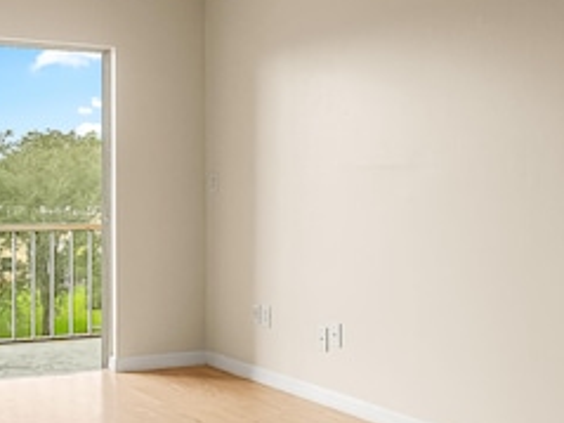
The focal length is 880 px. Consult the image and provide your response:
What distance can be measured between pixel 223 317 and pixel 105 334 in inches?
29.6

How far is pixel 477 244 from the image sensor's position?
383cm

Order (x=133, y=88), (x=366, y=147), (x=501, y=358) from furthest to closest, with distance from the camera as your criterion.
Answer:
(x=133, y=88) → (x=366, y=147) → (x=501, y=358)

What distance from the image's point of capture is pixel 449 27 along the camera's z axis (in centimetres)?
394

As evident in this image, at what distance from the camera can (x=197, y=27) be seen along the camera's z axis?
5629mm

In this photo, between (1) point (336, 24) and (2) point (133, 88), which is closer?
(1) point (336, 24)

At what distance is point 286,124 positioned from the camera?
4.94 metres

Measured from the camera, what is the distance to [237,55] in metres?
5.34

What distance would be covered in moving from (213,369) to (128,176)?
132 cm

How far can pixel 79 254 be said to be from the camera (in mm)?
6302

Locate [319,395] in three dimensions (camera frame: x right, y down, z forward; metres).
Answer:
(0.18, 0.96, 4.70)

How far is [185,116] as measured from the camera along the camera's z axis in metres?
5.58

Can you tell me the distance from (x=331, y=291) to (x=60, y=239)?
8.01 feet

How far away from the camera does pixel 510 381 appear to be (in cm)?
369

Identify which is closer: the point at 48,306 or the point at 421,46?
the point at 421,46

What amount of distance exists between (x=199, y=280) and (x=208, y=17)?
5.54 ft

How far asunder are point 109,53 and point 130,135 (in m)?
0.54

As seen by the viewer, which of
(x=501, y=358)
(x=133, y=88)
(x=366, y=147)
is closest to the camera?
(x=501, y=358)

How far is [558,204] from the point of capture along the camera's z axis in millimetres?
3504

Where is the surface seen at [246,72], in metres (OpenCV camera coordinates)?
(-0.22, -0.83, 5.26)

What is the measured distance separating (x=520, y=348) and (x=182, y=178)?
2.59m

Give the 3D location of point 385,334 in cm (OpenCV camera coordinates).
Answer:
(47, 58, 430)

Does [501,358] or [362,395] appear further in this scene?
[362,395]
